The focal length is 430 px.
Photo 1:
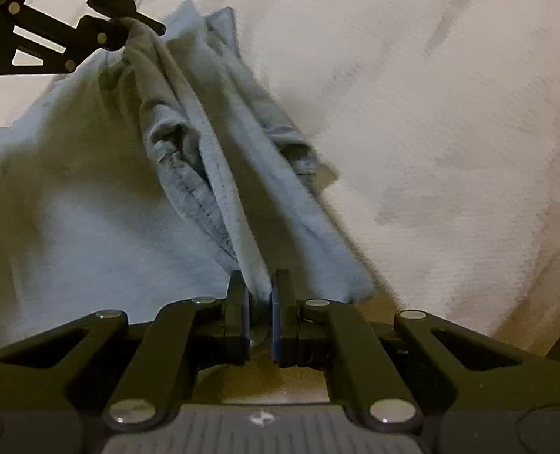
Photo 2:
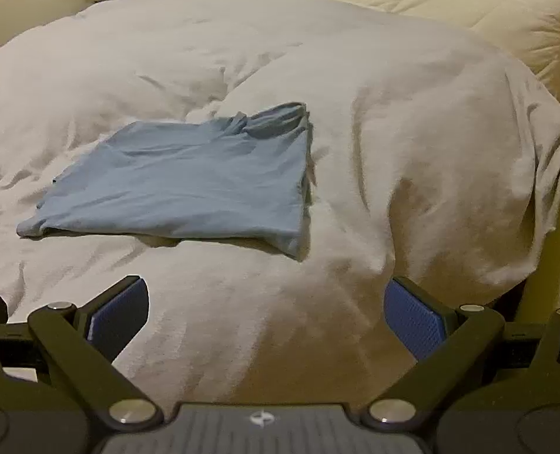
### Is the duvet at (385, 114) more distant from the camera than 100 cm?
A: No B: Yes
A

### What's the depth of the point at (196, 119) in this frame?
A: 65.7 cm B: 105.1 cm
A

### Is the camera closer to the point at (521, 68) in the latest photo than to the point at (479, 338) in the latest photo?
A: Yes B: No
B

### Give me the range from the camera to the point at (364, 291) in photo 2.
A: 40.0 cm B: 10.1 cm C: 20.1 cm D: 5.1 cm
A

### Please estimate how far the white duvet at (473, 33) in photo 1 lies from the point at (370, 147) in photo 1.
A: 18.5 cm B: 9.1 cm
B

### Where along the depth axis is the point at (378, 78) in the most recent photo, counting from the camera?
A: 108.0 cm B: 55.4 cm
B

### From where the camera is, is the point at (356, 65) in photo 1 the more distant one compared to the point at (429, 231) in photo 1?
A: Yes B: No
A

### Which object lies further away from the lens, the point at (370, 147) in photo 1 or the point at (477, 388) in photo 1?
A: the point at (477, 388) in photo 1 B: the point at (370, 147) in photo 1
B

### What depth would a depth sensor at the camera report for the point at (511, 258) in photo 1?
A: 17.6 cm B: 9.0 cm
A

